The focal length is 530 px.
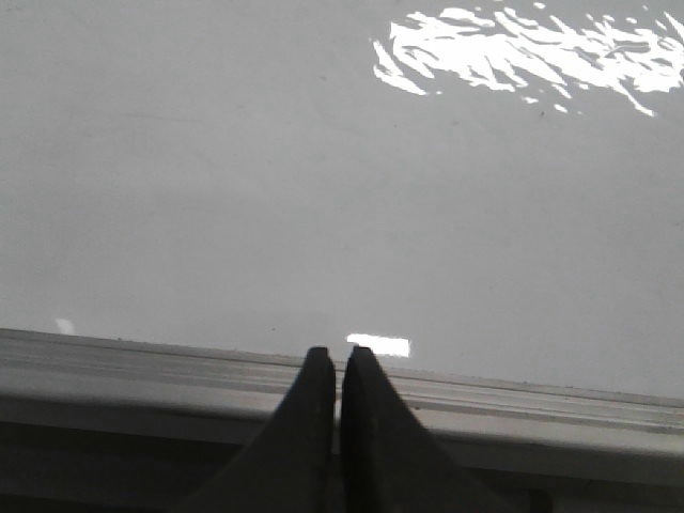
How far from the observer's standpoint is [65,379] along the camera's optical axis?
0.163m

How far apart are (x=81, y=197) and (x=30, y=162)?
2.1cm

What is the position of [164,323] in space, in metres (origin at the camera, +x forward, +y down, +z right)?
(0.175, 0.029, -0.059)

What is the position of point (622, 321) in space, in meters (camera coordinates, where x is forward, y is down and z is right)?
(0.185, 0.030, 0.097)

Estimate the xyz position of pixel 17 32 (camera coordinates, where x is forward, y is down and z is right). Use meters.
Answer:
(0.183, -0.070, -0.112)

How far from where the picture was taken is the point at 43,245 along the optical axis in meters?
0.176

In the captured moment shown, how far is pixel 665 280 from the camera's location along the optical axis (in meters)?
0.187

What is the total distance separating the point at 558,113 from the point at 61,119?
0.571 ft

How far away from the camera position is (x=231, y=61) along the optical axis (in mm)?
187

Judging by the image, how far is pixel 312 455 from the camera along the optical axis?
73 mm

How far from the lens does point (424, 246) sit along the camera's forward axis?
18.4 cm

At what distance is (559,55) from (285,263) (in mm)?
125

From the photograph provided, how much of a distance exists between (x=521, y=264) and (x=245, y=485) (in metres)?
0.142

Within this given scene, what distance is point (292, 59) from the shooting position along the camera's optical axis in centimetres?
18.8

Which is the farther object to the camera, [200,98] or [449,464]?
[200,98]

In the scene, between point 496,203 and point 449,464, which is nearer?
point 449,464

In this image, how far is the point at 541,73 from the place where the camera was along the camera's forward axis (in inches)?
7.60

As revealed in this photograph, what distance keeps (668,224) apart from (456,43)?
0.327ft

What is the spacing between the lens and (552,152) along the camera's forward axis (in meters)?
0.190

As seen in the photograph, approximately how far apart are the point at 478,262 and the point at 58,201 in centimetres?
14.4

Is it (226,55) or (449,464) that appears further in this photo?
(226,55)
